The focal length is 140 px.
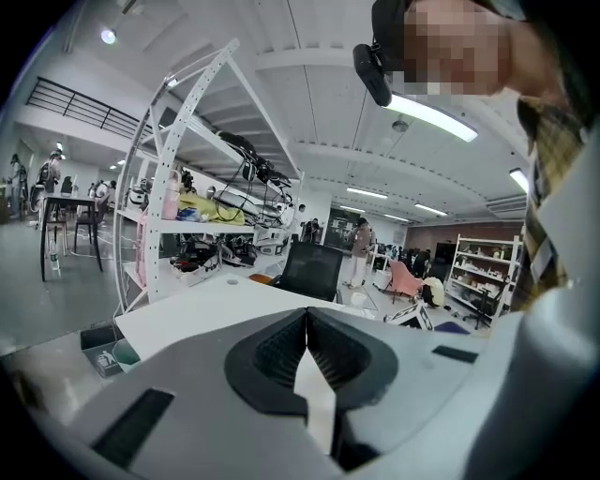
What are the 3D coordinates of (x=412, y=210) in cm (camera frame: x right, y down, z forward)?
(363.6, -90.3, 393.7)

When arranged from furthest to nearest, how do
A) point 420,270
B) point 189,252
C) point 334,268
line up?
point 420,270, point 334,268, point 189,252

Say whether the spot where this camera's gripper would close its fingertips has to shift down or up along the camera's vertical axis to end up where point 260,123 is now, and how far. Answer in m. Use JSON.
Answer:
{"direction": "up", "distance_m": 0.969}

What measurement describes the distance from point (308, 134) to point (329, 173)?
5.446 ft

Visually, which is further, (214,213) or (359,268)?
(359,268)

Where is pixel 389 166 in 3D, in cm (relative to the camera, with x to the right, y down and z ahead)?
(178.4, -145.5, 242.9)

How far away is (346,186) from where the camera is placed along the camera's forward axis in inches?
166.42

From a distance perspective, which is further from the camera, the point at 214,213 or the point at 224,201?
the point at 224,201

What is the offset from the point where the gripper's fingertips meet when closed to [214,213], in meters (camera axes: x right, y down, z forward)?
(-0.547, -0.205, 0.675)

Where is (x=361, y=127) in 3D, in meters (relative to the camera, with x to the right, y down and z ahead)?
(0.960, -1.788, 1.834)

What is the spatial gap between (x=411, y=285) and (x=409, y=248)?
2.93 metres

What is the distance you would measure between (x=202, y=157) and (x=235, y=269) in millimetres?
904

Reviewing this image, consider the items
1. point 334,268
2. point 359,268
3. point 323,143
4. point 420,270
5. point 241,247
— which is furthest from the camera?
point 420,270

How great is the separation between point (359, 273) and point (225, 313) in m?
3.07

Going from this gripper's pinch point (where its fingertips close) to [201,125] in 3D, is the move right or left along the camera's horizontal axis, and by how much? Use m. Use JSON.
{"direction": "left", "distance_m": 0.437}

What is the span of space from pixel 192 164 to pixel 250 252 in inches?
39.76

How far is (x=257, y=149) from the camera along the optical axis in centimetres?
140.4

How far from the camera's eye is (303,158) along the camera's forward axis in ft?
10.92

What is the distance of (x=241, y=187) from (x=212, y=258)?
3.241 feet

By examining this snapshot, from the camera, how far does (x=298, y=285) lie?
3.853 ft

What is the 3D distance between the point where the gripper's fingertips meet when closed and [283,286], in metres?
1.15

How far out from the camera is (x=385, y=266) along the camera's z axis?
4537 millimetres

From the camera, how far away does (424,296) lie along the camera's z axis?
2.45 meters

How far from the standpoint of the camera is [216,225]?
699 mm

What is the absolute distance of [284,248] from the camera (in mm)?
2278

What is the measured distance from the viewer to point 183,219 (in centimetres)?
53.5

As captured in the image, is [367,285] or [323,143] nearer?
[323,143]
